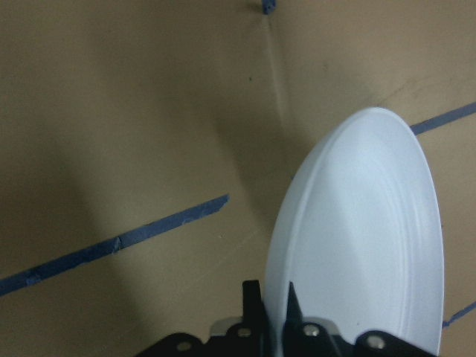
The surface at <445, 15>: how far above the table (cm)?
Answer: Approx. 0.0 cm.
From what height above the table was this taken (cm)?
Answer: Approx. 22.0 cm.
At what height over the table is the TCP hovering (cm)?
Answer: Approx. 9.6 cm.
